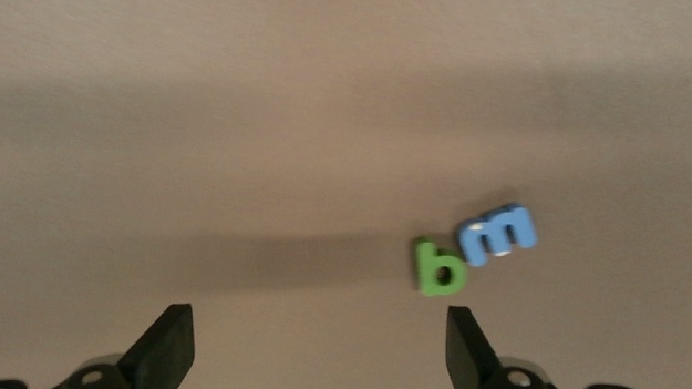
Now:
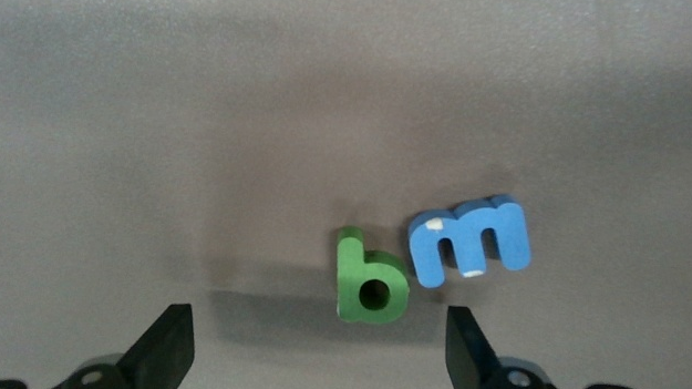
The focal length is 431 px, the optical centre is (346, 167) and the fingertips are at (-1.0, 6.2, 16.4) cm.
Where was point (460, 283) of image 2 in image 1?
[496, 261]
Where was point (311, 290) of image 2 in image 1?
[401, 279]
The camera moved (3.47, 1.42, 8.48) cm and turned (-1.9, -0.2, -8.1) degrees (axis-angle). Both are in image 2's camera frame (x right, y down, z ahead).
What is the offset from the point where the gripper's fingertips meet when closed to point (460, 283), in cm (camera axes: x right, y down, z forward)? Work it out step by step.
Same point in image 1: (496, 261)
Lens distortion: small
With the camera's turn undone = (496, 261) rotated by (1.9, 0.2, 8.1) degrees = (483, 266)
Parallax in x = 483 - 460 = 23 px
Pixels from centre = 483 - 346 = 137 px
Depth = (focal length * move right - pixels from centre * move ahead) / parallax = (431 * 3.47 - 137 * 8.48) / 23 = (1495.57 - 1161.76) / 23 = 333.81 / 23 = 14.5 cm
Right of the camera = (x - centre x) * depth / focal length = (460 - 346) * 14.5 / 431 = 3.8 cm
Down from the camera = (y - centre y) * depth / focal length = (283 - 167) * 14.5 / 431 = 3.9 cm
From the fingertips = (right, down, depth) - fingertips = (3.8, 3.9, 14.5) - (-1.0, 6.2, 16.4) = (4.8, -2.3, -1.9) cm
Between the fingers? no
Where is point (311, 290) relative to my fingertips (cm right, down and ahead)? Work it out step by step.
Same point in image 1: (401, 279)
Lens distortion: small
With the camera's turn undone = (401, 279) rotated by (1.9, 0.2, 8.1) degrees = (387, 271)
Parallax in x = 387 - 311 = 76 px
Pixels from centre = 387 - 346 = 41 px
Depth = (focal length * move right - pixels from centre * move ahead) / parallax = (431 * 3.47 - 41 * 8.48) / 76 = (1495.57 - 347.68) / 76 = 1147.89 / 76 = 15.1 cm
Right of the camera = (x - centre x) * depth / focal length = (311 - 346) * 15.1 / 431 = -1.2 cm
Down from the camera = (y - centre y) * depth / focal length = (290 - 167) * 15.1 / 431 = 4.3 cm
From the fingertips = (right, down, depth) - fingertips = (-1.2, 4.3, 15.1) - (-1.0, 6.2, 16.4) = (-0.2, -1.9, -1.3) cm
Between the fingers? no
